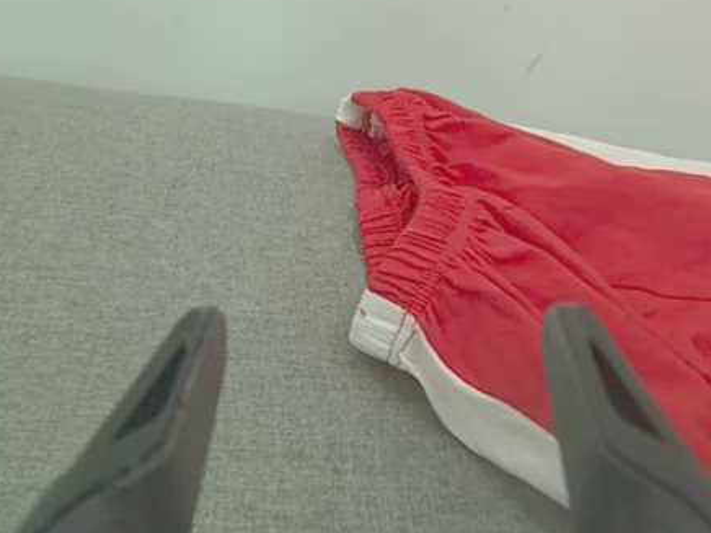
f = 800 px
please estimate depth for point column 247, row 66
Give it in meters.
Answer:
0.570 m
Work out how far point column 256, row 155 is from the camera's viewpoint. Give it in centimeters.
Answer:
35.8 cm
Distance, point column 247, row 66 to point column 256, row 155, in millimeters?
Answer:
234 mm
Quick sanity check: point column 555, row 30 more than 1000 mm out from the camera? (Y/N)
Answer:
N
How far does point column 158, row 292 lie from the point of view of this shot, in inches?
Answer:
10.1 in
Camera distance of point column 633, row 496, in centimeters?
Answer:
7.5 cm
